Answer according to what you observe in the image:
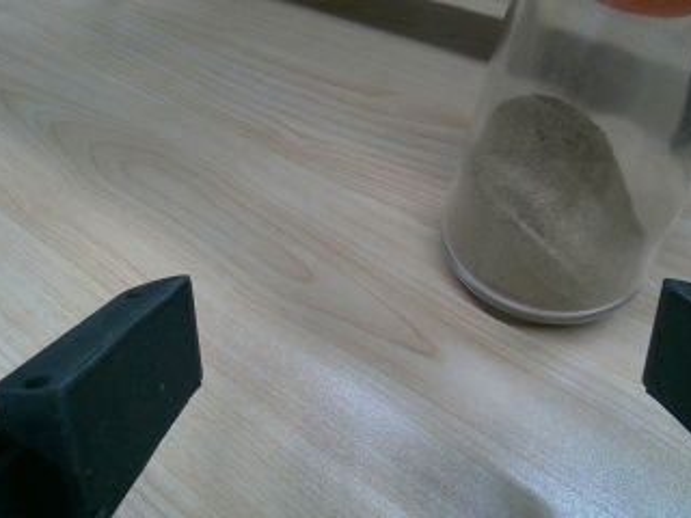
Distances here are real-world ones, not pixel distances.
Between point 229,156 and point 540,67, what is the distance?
0.131 metres

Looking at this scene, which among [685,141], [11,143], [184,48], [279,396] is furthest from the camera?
[184,48]

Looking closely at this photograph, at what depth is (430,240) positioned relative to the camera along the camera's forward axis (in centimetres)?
16.3

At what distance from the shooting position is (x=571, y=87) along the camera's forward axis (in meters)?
0.098

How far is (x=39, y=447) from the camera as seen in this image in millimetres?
56

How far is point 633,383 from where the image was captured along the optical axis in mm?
123

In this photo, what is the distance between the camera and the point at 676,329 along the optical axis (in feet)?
0.250

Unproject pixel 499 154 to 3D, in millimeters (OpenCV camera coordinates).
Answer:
(39, -27, 116)

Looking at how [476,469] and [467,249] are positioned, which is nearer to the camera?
[476,469]

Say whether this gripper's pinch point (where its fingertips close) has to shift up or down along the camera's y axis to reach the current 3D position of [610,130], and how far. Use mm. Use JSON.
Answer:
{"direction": "up", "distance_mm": 35}

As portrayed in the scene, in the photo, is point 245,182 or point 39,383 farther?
point 245,182

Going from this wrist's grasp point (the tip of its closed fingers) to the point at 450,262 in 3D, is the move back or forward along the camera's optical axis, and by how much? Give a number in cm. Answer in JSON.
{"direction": "forward", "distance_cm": 4.0}

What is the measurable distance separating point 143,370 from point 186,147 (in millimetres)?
147

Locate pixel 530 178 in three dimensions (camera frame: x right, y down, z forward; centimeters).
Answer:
(4.6, -2.0, 11.3)

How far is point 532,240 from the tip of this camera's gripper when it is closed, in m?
0.035

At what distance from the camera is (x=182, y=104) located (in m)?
0.225

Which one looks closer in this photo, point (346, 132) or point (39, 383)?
point (39, 383)

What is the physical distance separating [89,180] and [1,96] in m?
0.085

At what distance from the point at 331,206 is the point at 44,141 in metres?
0.122

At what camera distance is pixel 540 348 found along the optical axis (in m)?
0.132

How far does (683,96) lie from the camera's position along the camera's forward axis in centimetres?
9.2

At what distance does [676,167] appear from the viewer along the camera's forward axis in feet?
0.337

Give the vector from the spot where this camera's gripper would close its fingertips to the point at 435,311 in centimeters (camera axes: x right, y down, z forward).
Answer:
(1.0, 1.0, 2.9)

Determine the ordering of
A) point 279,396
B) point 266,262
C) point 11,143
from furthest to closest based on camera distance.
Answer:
point 11,143 → point 266,262 → point 279,396

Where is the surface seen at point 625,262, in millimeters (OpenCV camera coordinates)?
(74, 1, 119)
